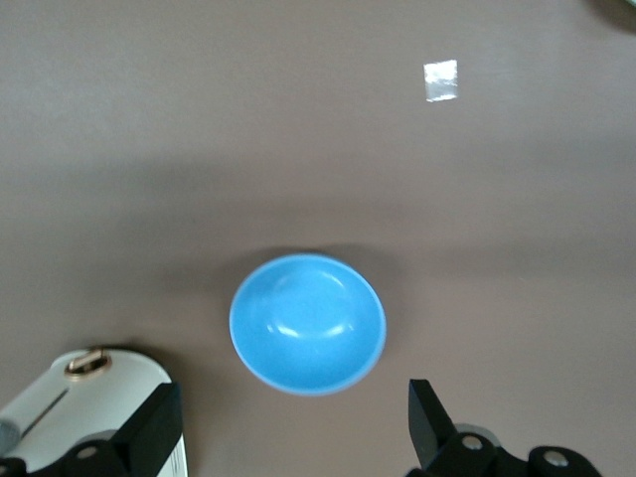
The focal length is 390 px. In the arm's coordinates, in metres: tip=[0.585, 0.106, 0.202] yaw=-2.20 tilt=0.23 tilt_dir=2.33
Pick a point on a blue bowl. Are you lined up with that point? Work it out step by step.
Blue bowl: pixel (308, 323)
Going straight down, the gripper lands at: (319, 238)
Gap right in the image ≈ -0.012 m
Gap up in the image ≈ -0.087 m
Image right, in the arm's axes = (cos(yaw), sin(yaw)) = (cos(-2.20), sin(-2.20)) = (-0.589, -0.808)
Image up, in the arm's axes = (-sin(yaw), cos(yaw)) = (0.808, -0.589)
Move = gap right * image right + gap up * image up = -0.012 * (-0.589, -0.808) + (-0.087) * (0.808, -0.589) = (-0.063, 0.061) m
Goal = tip + move = (0.585, 0.106) + (-0.063, 0.061) = (0.522, 0.167) m
Length of the move = sqrt((-0.063)^2 + 0.061^2) = 0.088 m
Lined up (within 0.02 m)? 0.088 >= 0.02, so no
